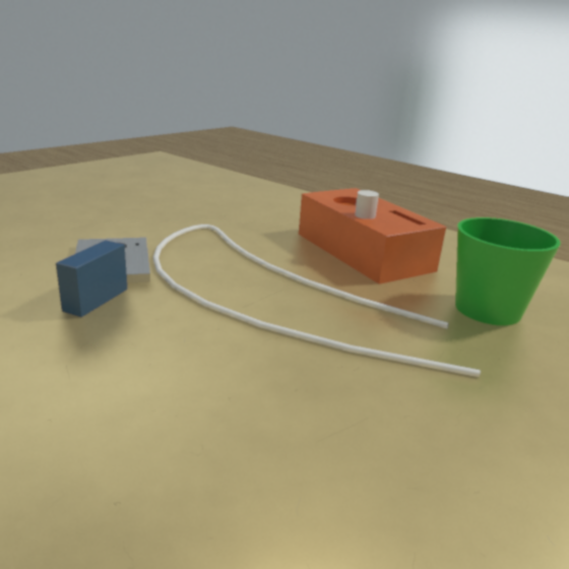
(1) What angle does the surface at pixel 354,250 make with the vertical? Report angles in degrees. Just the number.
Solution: 0
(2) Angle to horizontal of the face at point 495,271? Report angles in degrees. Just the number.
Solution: 80
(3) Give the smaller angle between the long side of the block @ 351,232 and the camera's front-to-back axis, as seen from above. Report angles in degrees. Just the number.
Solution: 32
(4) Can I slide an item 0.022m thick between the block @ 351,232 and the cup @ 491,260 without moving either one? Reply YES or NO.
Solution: YES
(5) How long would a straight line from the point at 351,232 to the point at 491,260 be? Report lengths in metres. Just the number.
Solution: 0.160
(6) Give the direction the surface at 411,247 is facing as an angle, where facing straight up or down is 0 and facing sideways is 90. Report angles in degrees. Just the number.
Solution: 90
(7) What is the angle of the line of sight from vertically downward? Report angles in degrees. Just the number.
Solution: 65
